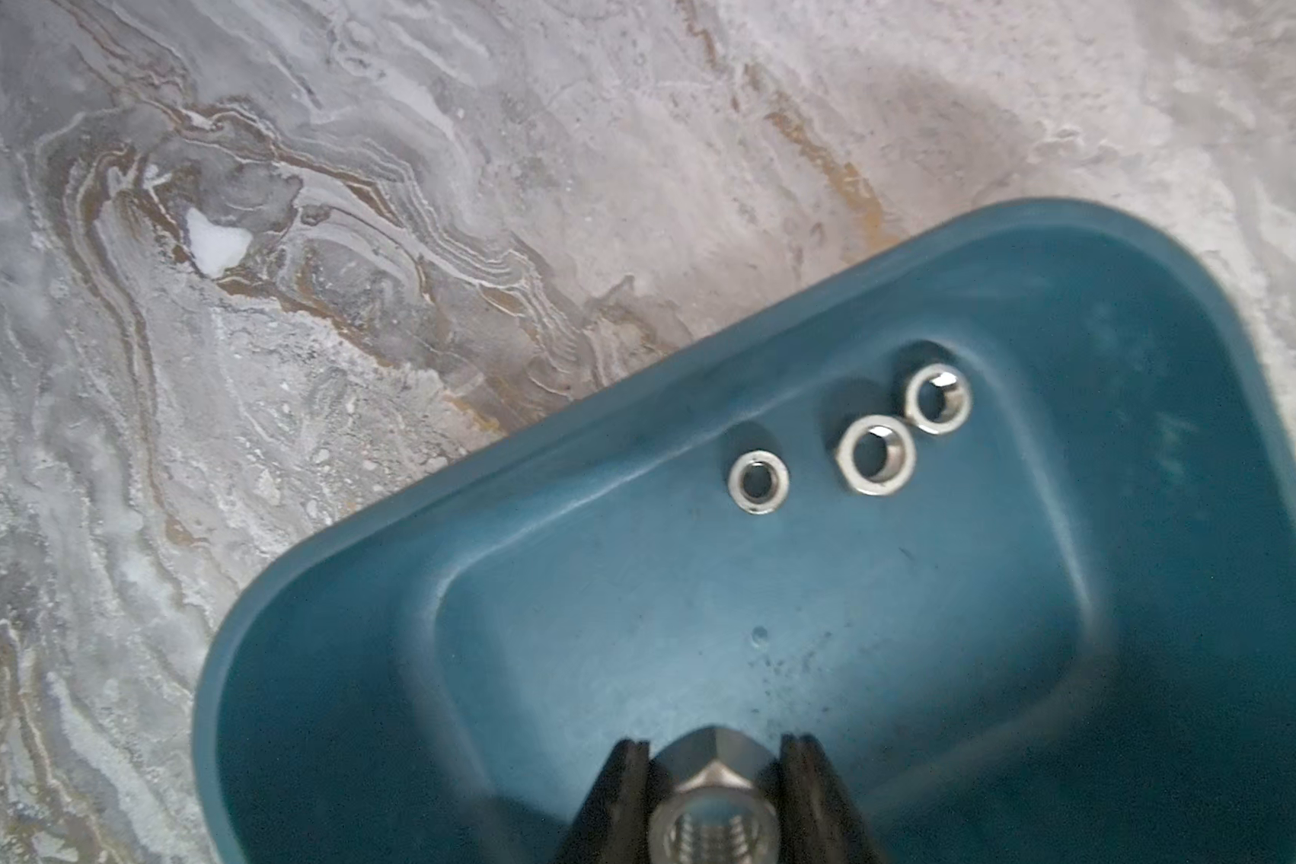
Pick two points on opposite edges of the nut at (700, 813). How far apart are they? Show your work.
Physical size ≈ 2.1 cm
Opposite edges: (652, 813), (776, 813)
Size in the image = 776 - 652 = 124 px
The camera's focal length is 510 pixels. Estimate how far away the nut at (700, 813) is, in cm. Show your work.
Depth = focal length · physical size / size in the image = 510 · 2.1 / 124 = 8.6 cm
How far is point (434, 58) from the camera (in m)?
0.162
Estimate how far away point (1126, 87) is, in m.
0.166
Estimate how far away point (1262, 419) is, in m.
0.108
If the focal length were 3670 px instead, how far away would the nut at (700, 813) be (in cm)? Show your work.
Depth = focal length · physical size / size in the image = 3670 · 2.1 / 124 = 62.2 cm
